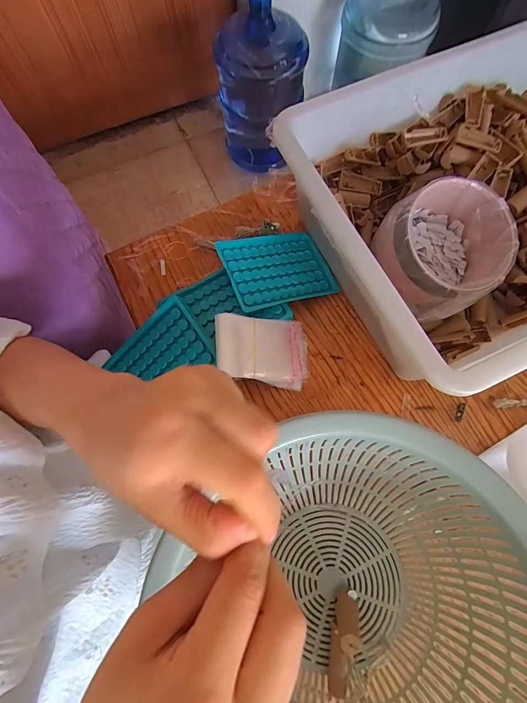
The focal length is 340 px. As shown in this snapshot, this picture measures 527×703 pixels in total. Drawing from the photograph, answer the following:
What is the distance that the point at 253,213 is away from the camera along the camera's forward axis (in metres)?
0.455

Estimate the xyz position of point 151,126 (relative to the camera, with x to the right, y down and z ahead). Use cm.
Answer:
(-37.8, -75.6, 114.8)

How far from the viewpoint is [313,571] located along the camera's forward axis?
0.325 meters

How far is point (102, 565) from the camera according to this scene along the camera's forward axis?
10.30 inches

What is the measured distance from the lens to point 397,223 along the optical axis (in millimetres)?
328

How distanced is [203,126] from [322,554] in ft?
4.358

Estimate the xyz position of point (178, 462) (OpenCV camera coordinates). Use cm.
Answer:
(-3.1, 4.1, 12.5)

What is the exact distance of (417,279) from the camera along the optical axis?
0.326 meters

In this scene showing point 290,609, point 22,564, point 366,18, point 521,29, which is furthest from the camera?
point 366,18

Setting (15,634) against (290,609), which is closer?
(290,609)

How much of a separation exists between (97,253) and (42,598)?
40.6 cm

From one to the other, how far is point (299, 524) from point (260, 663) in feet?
0.755

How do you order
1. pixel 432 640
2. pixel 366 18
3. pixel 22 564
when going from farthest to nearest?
1. pixel 366 18
2. pixel 432 640
3. pixel 22 564

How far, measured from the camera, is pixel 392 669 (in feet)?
0.972

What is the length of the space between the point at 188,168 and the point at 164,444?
123.1 cm

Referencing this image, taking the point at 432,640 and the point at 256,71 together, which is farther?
the point at 256,71

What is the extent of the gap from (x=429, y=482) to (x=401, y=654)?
6.15 inches

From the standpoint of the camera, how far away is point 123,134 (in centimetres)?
114.8

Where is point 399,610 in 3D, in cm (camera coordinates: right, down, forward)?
(12.5, 23.9, 31.5)

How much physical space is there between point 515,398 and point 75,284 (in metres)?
0.494

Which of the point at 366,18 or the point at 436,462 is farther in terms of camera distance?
the point at 366,18

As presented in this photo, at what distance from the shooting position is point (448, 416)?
1.219 feet

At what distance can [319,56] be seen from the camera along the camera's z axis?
0.966 meters
